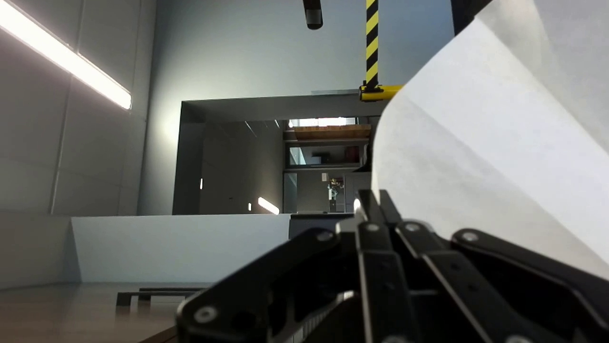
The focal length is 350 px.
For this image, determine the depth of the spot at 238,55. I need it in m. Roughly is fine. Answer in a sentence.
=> From the viewpoint of this photo, the spot at 238,55 is 3.11 m away.
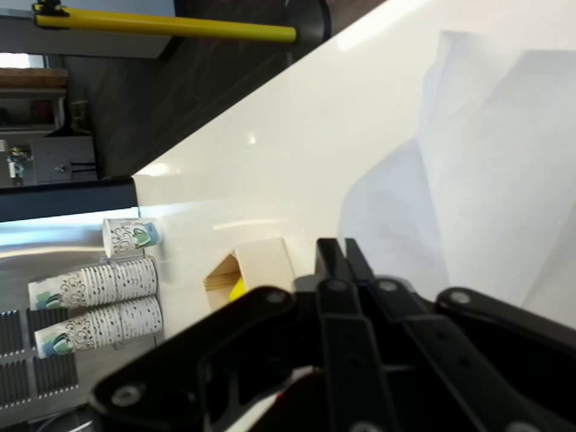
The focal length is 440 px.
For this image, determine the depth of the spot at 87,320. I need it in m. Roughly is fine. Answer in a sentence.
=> From the viewpoint of this photo, the spot at 87,320 is 0.98 m away.
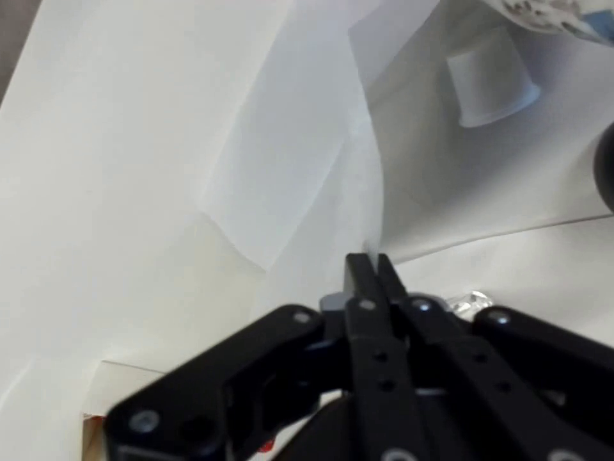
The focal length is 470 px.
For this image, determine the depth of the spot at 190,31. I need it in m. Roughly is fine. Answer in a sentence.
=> From the viewpoint of this photo, the spot at 190,31 is 0.31 m away.
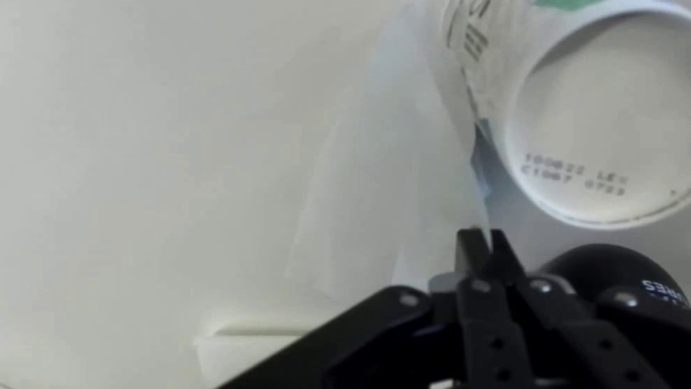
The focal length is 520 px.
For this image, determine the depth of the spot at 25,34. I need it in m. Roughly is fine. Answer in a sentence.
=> From the viewpoint of this photo, the spot at 25,34 is 0.33 m away.
